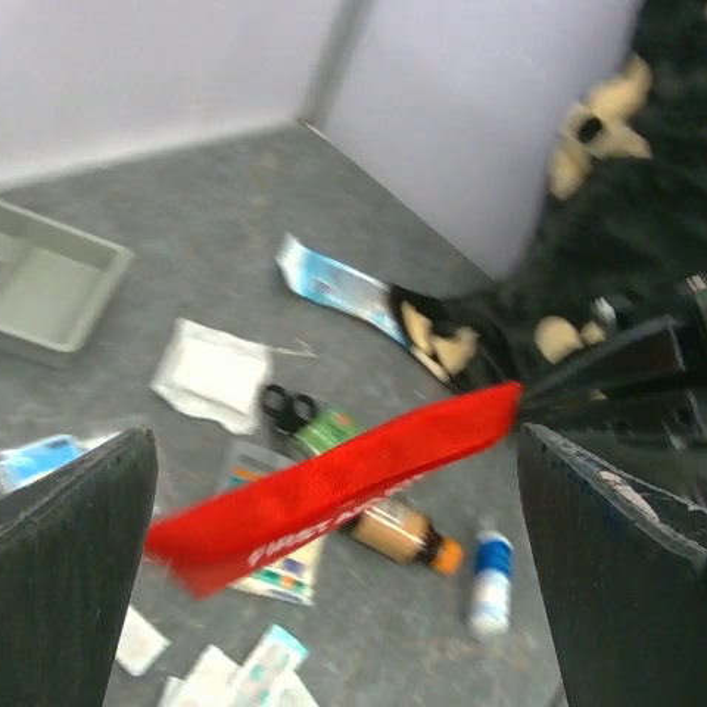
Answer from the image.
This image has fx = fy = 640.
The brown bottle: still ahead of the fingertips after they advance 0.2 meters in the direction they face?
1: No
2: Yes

1

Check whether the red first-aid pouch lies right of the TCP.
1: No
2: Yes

1

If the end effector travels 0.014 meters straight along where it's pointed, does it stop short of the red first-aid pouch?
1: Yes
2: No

1

